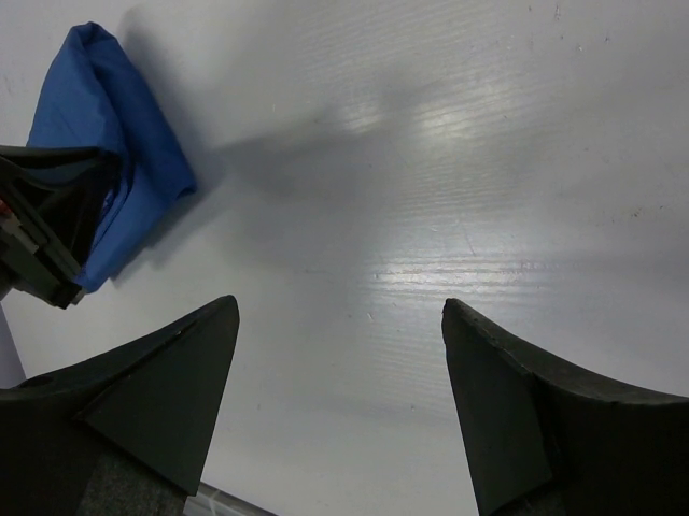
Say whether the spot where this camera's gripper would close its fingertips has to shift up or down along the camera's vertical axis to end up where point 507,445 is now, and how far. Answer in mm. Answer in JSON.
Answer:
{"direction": "down", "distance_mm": 20}

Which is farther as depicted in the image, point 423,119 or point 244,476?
point 244,476

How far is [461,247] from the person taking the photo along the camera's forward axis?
0.216 m

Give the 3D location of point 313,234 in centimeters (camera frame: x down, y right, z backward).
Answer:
(-1.3, -2.5, -26.7)

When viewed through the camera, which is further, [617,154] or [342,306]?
[342,306]

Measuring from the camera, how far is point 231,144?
11.30 inches

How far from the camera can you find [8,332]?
0.681 metres

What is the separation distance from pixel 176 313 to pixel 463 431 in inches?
12.57

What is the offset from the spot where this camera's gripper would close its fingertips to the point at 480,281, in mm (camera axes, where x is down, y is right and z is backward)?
(-6, 70, -66)

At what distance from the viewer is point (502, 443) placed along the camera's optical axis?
89 mm

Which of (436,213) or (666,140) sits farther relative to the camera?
(436,213)

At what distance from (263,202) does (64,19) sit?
0.265m

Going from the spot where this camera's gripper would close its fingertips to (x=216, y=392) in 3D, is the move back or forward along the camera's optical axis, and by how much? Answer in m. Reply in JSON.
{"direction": "back", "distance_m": 0.022}

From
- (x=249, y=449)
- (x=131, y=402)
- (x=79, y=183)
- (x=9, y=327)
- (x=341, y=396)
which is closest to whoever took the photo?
(x=131, y=402)

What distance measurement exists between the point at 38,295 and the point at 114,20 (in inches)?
9.08

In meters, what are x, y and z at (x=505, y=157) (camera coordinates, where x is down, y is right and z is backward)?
(-0.045, 0.070, -0.194)

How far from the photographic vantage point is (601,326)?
0.620 feet

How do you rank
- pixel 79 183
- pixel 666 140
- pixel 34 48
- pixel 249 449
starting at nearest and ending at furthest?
pixel 666 140, pixel 79 183, pixel 249 449, pixel 34 48

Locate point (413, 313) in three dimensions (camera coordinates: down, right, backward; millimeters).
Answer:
(33, 35, -241)

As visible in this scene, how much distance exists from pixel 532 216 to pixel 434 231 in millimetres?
49

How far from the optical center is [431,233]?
22.3 cm

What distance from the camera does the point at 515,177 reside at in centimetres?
19.4

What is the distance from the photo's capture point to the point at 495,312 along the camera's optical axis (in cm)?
21.5

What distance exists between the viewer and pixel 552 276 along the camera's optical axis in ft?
0.641

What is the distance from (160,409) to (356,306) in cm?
17.7

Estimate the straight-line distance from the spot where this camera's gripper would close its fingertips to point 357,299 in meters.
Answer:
0.112

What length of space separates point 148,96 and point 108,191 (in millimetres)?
82
